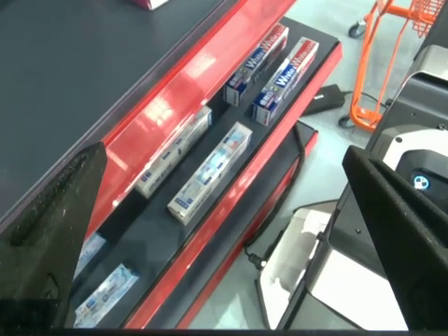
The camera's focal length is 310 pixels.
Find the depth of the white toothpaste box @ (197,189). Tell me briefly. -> 23.1 inches from the camera.
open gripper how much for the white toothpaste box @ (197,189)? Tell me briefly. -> Roughly 1.8 inches.
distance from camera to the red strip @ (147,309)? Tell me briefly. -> Approximately 22.4 inches.
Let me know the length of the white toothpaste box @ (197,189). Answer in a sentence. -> It comes to about 9.4 inches.
